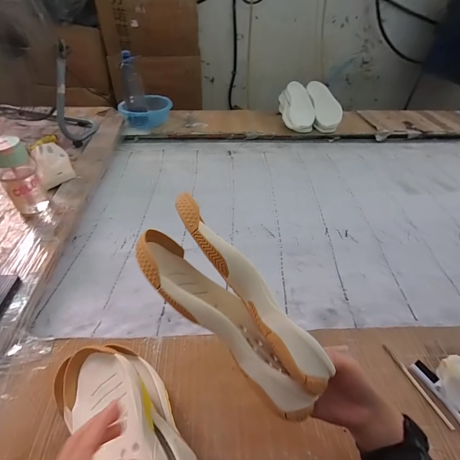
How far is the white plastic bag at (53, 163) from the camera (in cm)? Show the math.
Edge pixels: (43, 143), (60, 184)
Real span ~ 13.2 cm
Span in pixels = sqrt((60 - 43)**2 + (184 - 143)**2) = 44 px
Focal length ~ 280 px
Depth = focal length * real span / span in pixels = 280 * 13.2 / 44 = 84.0 cm
